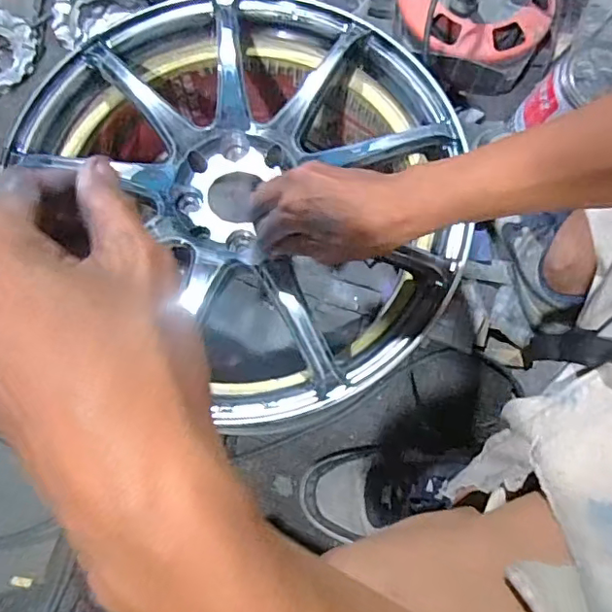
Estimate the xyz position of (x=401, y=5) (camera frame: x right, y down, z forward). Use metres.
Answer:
(0.125, -0.394, 0.701)

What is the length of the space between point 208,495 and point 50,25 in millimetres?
828

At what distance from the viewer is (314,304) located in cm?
67.9

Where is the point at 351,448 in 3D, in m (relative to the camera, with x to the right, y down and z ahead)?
(0.051, 0.162, 0.634)

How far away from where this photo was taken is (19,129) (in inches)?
19.96

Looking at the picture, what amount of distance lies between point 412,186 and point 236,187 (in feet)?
1.173

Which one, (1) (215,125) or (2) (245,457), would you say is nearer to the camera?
(1) (215,125)

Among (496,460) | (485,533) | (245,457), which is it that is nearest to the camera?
(485,533)

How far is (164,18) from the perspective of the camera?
1.780ft

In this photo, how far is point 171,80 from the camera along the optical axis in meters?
0.597

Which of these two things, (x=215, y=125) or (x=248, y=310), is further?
(x=248, y=310)

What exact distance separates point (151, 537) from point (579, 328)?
40.1 centimetres

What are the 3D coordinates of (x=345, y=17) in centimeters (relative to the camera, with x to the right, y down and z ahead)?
(4.0, -29.3, 54.4)

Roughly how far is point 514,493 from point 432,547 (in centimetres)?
11.7

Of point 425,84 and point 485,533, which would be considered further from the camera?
point 425,84

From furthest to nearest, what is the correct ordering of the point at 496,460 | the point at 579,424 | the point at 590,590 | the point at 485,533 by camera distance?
1. the point at 496,460
2. the point at 579,424
3. the point at 485,533
4. the point at 590,590

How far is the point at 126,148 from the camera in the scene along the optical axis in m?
0.642

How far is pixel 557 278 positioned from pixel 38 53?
0.741 metres

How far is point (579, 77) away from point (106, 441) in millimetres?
671

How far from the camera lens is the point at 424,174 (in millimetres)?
394

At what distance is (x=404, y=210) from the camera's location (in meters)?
0.391

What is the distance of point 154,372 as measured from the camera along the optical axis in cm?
15.1

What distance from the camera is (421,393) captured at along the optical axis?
64.6cm
